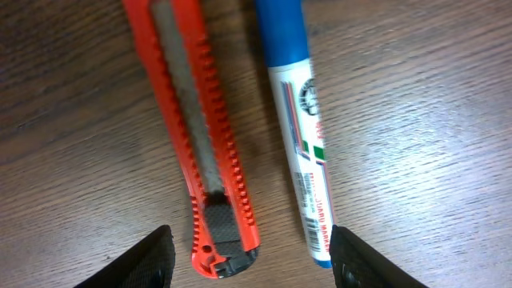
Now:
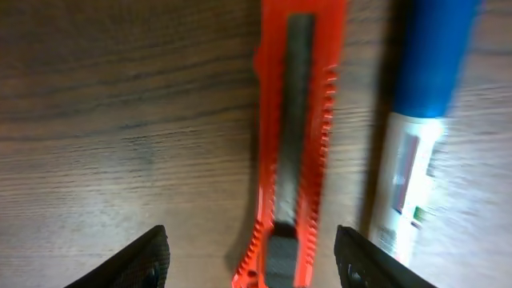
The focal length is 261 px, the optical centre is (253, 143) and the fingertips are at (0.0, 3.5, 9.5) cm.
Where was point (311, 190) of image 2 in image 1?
[225, 155]
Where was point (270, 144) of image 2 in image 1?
[173, 121]
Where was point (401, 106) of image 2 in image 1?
[270, 59]
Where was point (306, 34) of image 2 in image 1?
[170, 17]
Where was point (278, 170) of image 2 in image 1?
[192, 143]
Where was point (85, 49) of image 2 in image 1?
out of view
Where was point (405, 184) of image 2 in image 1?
[297, 129]
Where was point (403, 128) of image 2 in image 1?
[278, 78]
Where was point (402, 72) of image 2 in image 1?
[262, 30]
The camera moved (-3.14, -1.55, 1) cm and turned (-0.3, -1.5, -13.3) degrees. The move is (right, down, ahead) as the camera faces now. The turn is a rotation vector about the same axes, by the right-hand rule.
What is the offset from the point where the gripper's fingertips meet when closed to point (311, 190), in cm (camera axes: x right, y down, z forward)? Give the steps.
Same point in image 1: (225, 155)
Lens distortion: small
Corrected for the turn = (225, 155) rotated by (0.3, 1.5, 13.3) degrees = (230, 148)
Parallax in x = 230 − 311 = -81 px
Pixels from centre = 230 − 253 = -23 px
Depth = (focal length × move right − pixels from centre × move ahead) / parallax = (261 × (-3.14) − (-23) × 1) / (-81) = (-819.54 − (-23)) / (-81) = -796.54 / (-81) = 9.8 cm
Right of the camera = (x − centre x) × depth / focal length = (311 − 253) × 9.8 / 261 = 2.2 cm
Down from the camera = (y − centre y) × depth / focal length = (190 − 143) × 9.8 / 261 = 1.8 cm
Offset = (right, down, depth) − fingertips = (2.2, 1.8, 9.8) − (0.0, 3.5, 9.5) = (2.2, -1.7, 0.3) cm
Between the fingers? maybe
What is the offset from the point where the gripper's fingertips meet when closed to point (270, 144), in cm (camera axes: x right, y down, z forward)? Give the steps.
Same point in image 1: (173, 121)
Lens distortion: small
Corrected for the turn = (173, 121) rotated by (0.3, 1.5, 13.3) degrees = (188, 103)
Parallax in x = 188 − 270 = -82 px
Pixels from centre = 188 − 253 = -65 px
Depth = (focal length × move right − pixels from centre × move ahead) / parallax = (261 × (-3.14) − (-65) × 1) / (-82) = (-819.54 − (-65)) / (-82) = -754.54 / (-82) = 9.2 cm
Right of the camera = (x − centre x) × depth / focal length = (270 − 253) × 9.2 / 261 = 0.6 cm
Down from the camera = (y − centre y) × depth / focal length = (144 − 143) × 9.2 / 261 = 0.0 cm
Offset = (right, down, depth) − fingertips = (0.6, 0.0, 9.2) − (0.0, 3.5, 9.5) = (0.6, -3.5, -0.3) cm
Between the fingers? no
